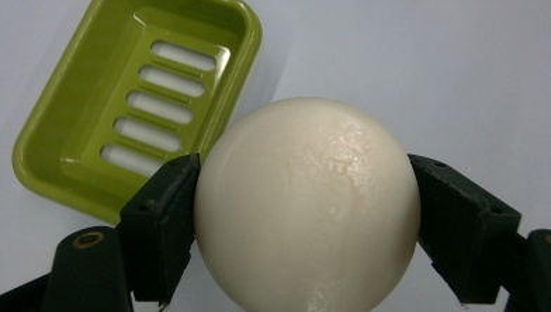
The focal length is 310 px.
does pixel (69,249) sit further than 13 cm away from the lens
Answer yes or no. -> no
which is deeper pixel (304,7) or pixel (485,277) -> pixel (304,7)
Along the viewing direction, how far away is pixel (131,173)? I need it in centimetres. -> 17.1
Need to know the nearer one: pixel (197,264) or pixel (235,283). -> pixel (235,283)
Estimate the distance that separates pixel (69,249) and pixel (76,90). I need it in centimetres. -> 13.5
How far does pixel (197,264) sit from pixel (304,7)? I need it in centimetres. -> 17.6
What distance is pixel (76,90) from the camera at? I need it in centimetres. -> 16.5
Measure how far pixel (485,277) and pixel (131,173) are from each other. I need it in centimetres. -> 16.5
